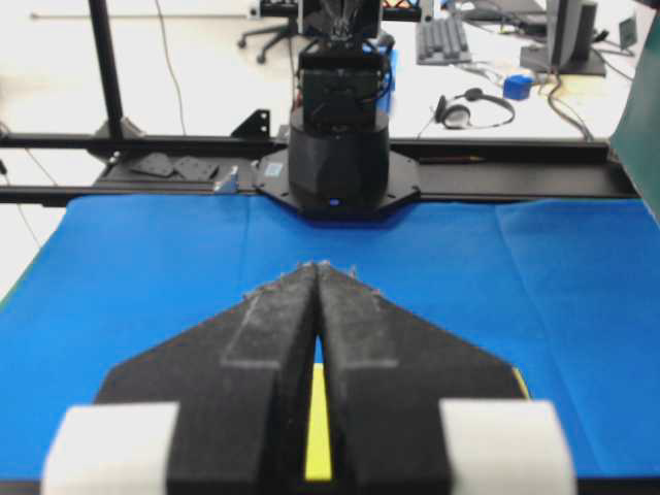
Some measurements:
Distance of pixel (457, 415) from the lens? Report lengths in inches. 3.2 in.
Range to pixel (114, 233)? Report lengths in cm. 72.6 cm.
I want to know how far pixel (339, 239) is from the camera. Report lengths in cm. 71.1 cm.
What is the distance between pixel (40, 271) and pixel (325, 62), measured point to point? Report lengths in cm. 34.6 cm.
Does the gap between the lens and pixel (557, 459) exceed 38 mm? Yep.
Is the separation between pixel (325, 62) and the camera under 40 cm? Nope.
